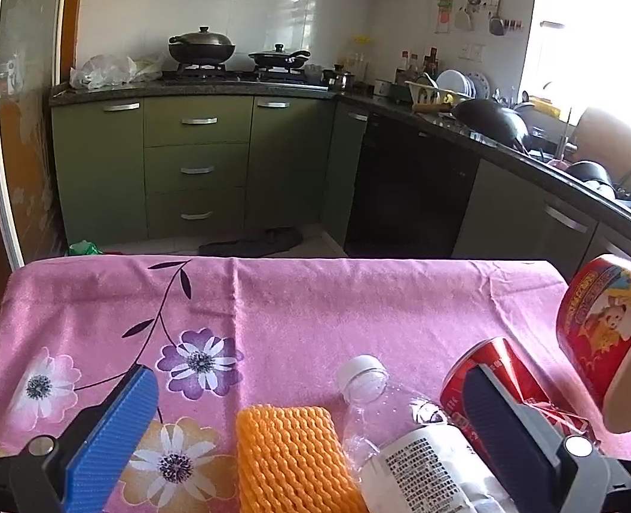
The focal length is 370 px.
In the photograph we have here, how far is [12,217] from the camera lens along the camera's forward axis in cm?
77.1

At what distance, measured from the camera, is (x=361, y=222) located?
1.56 meters

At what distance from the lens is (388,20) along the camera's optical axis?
1.82 m

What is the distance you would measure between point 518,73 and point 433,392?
1.57m

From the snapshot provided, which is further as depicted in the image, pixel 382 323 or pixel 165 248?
pixel 165 248

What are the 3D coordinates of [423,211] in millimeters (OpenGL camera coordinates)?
(366, 152, -1208)

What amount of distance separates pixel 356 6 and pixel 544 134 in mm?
1410

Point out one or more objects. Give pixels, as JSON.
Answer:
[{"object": "clear plastic bottle", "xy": [426, 485]}]

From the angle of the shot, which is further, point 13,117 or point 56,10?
point 56,10

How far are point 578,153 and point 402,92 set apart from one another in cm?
87.1

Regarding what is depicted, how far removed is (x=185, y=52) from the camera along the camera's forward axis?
141.3 centimetres

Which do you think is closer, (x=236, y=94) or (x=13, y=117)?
(x=13, y=117)

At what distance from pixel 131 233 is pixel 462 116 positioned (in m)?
1.41

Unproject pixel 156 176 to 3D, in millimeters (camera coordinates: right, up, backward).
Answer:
(-670, 343, -1427)

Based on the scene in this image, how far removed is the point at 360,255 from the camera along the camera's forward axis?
5.240 ft

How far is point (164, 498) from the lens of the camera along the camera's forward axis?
0.512ft

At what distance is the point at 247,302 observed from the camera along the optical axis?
300 millimetres

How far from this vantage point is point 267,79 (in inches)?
61.79
